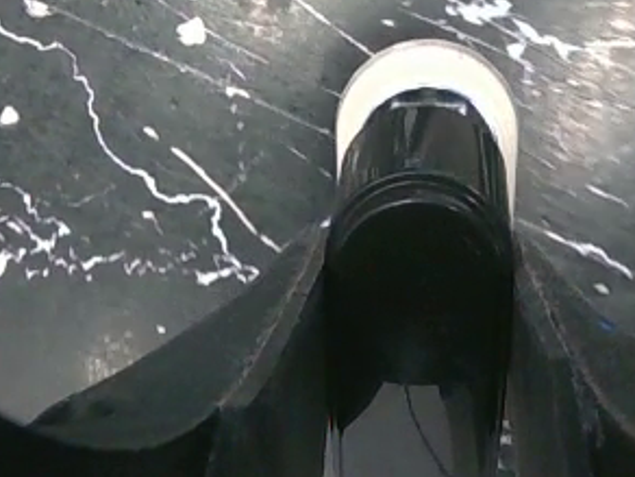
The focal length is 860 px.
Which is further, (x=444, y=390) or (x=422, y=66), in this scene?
(x=422, y=66)

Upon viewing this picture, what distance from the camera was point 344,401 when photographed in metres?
0.13

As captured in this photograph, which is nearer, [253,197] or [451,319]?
[451,319]

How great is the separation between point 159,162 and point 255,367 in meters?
0.13

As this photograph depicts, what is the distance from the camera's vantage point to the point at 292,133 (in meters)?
0.21

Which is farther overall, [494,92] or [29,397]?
[29,397]

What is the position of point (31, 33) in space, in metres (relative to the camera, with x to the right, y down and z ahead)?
(-0.067, -0.048, 0.205)

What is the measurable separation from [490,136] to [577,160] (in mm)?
72

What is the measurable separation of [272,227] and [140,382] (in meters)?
0.13

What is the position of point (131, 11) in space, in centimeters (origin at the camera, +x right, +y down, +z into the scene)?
(-4.3, -5.3, 20.2)

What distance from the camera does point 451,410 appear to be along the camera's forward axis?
0.13 metres

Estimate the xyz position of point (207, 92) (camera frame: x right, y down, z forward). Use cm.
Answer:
(-2.6, -3.5, 20.6)

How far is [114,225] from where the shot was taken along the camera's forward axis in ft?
0.71

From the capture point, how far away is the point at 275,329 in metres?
0.10

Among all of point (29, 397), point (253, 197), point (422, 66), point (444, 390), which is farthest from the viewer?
point (29, 397)

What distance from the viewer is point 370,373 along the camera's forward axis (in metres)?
0.13

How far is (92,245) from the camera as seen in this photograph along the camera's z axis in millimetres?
220

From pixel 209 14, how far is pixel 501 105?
75 millimetres

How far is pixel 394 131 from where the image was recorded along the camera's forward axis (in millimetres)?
132

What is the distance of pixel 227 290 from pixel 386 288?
10.4 cm

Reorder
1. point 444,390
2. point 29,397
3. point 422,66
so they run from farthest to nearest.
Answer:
point 29,397
point 422,66
point 444,390

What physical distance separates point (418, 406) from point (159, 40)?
0.12 meters

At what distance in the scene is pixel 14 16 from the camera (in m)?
0.20
